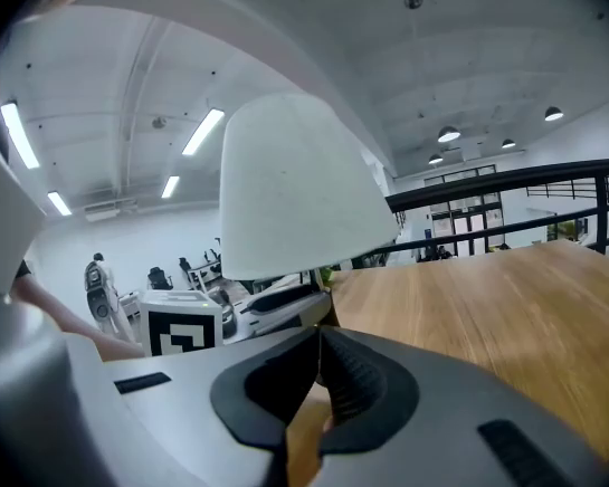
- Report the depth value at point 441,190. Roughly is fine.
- 59 centimeters
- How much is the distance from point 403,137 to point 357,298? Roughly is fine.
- 633 centimeters
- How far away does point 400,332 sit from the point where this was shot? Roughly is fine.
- 28 centimeters
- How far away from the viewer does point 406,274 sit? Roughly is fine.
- 52 centimeters
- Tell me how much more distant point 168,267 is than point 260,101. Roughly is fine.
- 491 centimeters
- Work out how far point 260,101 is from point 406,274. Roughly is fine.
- 61 centimeters
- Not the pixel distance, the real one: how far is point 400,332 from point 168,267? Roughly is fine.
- 690 centimeters
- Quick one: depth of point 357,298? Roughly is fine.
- 47 centimeters
